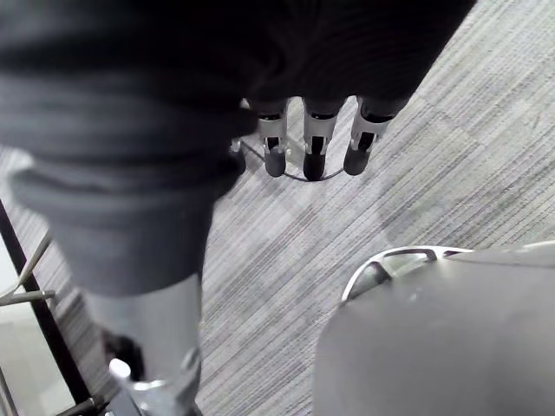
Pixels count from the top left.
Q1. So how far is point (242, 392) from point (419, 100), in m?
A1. Around 0.813 metres.

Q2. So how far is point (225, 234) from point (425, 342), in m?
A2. Around 0.585 metres.

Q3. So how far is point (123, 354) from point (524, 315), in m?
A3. Around 0.209 metres.

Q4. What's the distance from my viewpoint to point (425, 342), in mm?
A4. It's roughly 181 millimetres from the lens.

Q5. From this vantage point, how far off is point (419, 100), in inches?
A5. Maybe 21.0 inches.

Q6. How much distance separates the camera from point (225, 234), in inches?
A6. I'd estimate 28.2 inches.

